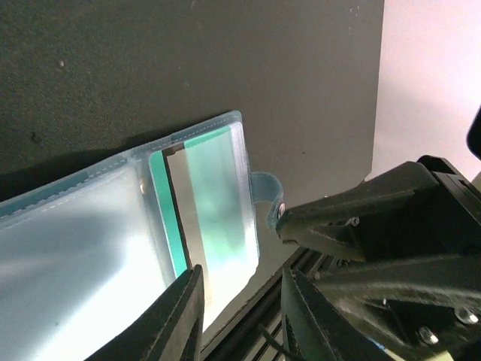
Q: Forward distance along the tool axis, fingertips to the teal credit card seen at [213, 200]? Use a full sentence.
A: The forward offset of the teal credit card seen at [213, 200] from the gripper's fingertips along the gripper's pointing direction is 0.055 m.
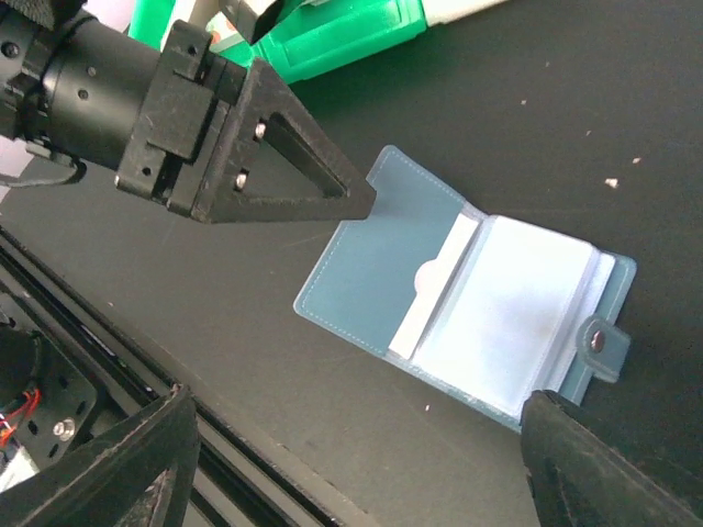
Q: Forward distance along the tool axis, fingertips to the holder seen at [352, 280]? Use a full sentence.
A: The forward offset of the holder seen at [352, 280] from the gripper's fingertips along the gripper's pointing direction is 0.132 m.
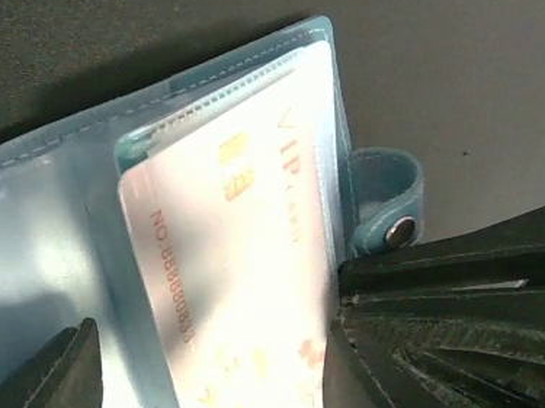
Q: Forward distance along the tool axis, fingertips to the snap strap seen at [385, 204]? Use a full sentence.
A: The forward offset of the snap strap seen at [385, 204] from the gripper's fingertips along the gripper's pointing direction is 0.056 m.
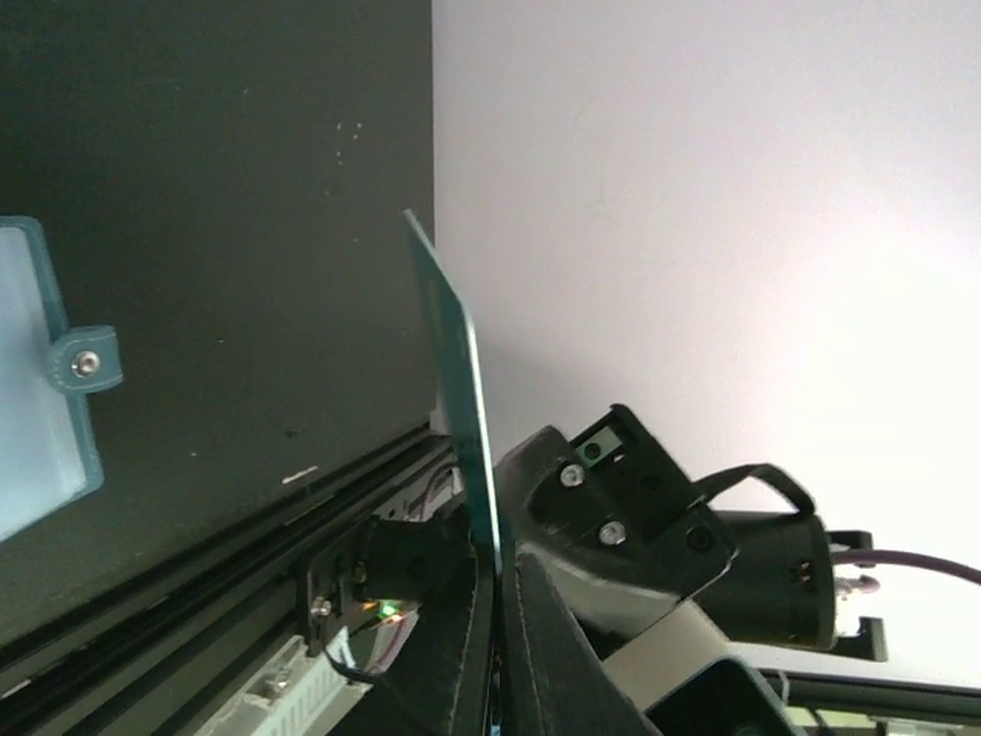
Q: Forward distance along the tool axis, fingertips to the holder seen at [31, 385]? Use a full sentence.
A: The forward offset of the holder seen at [31, 385] from the gripper's fingertips along the gripper's pointing direction is 0.103 m.
